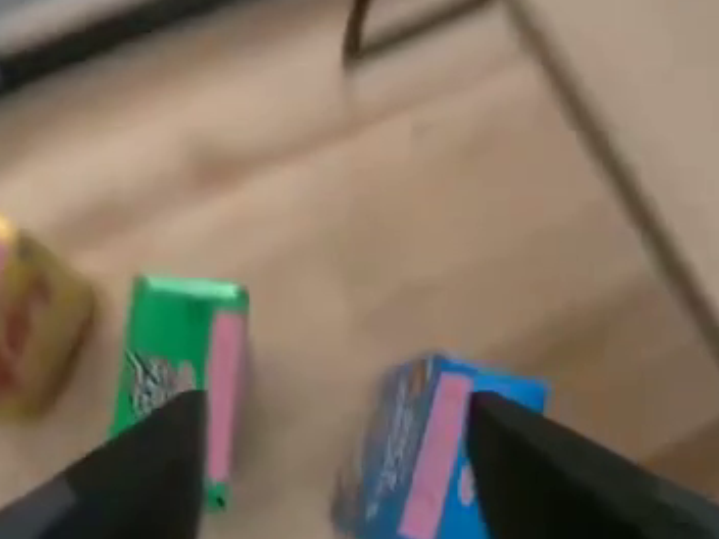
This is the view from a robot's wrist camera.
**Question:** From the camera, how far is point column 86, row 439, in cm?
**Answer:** approx. 30.6 centimetres

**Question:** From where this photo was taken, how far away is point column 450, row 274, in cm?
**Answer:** approx. 36.2 centimetres

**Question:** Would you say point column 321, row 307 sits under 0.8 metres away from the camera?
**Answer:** yep

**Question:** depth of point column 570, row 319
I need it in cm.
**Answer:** approx. 36.8 centimetres

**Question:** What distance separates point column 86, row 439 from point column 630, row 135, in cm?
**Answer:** approx. 26.5 centimetres

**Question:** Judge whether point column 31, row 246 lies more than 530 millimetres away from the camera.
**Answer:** nope

